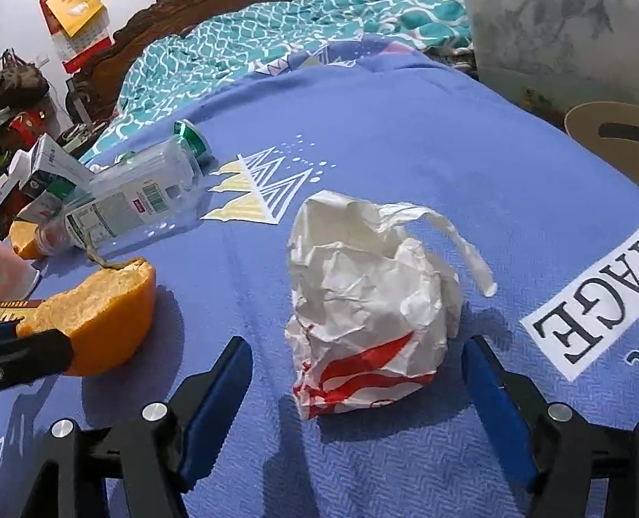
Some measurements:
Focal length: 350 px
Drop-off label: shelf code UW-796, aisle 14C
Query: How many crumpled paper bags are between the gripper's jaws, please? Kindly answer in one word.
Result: One
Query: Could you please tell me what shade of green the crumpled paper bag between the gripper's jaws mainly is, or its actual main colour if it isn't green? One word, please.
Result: White
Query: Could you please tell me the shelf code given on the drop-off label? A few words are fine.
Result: Shelf code UW-796
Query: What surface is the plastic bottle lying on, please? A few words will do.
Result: A blue patterned cloth
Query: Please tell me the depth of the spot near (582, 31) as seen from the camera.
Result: 0.267 m
